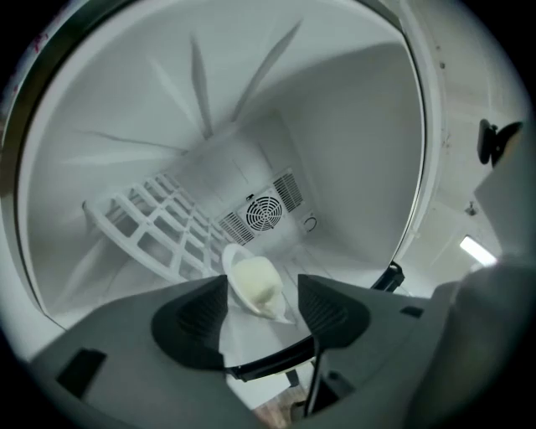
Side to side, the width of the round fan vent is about 8 cm.
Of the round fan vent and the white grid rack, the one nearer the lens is the white grid rack.
